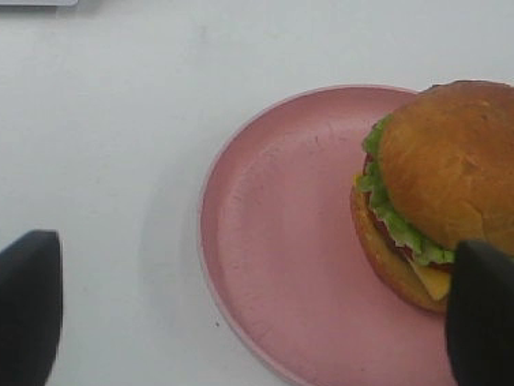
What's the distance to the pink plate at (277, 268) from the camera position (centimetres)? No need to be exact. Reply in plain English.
Approximately 37 centimeters.
